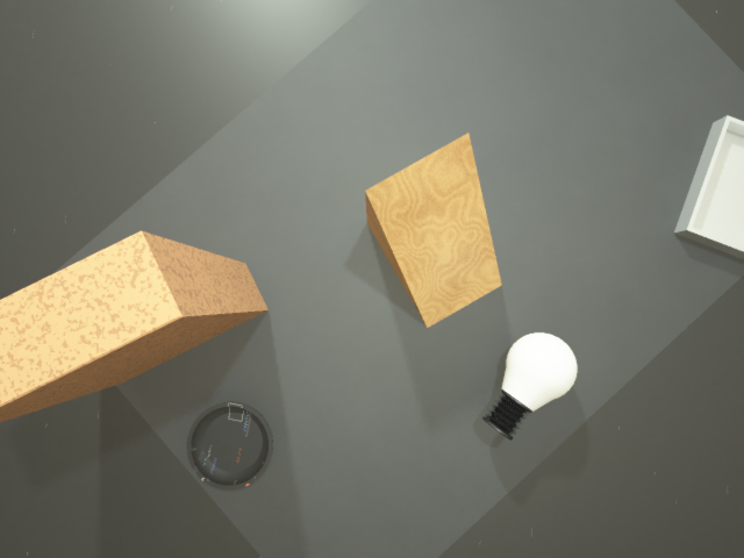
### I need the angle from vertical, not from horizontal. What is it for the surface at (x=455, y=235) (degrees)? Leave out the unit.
43

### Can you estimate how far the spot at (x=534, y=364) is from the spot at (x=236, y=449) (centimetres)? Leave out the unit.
22.9

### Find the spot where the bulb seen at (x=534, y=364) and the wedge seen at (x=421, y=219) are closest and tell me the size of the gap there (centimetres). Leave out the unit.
4.3

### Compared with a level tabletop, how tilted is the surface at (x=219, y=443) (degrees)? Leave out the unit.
0

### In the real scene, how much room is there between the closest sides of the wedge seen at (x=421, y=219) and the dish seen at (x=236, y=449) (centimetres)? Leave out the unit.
14.1

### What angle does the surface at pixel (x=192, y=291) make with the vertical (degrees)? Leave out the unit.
0

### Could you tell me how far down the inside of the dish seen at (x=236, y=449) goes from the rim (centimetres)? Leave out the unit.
0.9

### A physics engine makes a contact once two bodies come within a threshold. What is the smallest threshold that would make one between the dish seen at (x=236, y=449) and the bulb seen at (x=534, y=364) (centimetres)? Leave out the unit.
15.6

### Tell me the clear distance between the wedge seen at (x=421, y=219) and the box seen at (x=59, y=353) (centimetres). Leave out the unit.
10.0

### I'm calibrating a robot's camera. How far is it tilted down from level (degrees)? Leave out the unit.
87

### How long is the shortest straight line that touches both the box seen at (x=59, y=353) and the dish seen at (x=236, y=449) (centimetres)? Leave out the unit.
4.7

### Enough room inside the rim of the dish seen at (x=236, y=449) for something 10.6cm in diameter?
no

